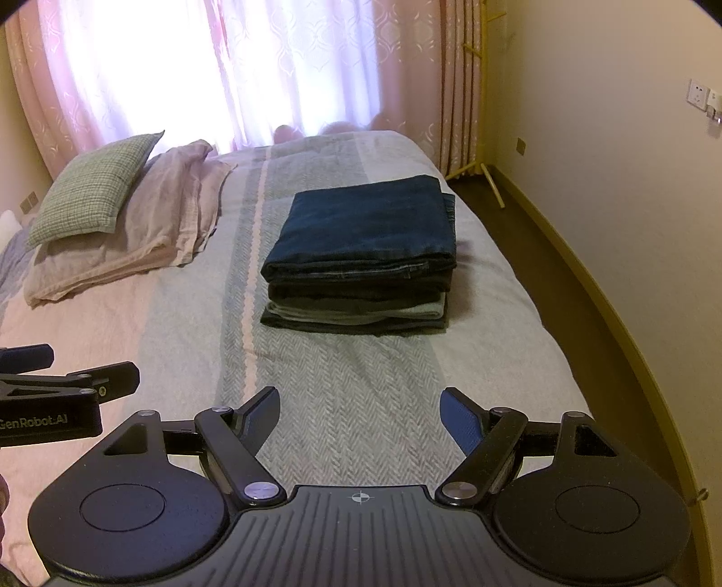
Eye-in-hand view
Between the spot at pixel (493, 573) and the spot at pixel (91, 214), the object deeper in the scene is the spot at pixel (91, 214).
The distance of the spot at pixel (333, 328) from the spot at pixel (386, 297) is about 11 cm.
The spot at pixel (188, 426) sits 8 cm from the camera.
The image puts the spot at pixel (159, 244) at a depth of 69 cm.
